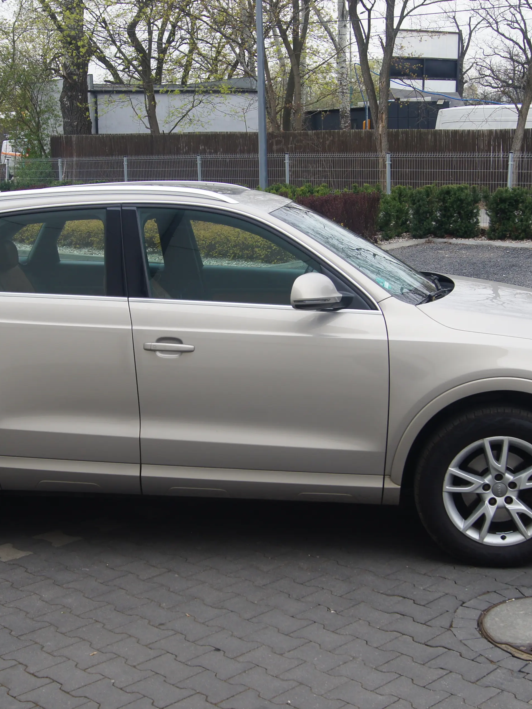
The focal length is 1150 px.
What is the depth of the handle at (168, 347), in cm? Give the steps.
Endpoints: (143, 346), (194, 348)
Physical size ≈ 21.5 cm
Size in the image = √((194 − 143)² + (348 − 346)²) = 51 px
Depth = focal length × physical size / size in the image = 1150 × 21.5 / 51 = 484.8 cm
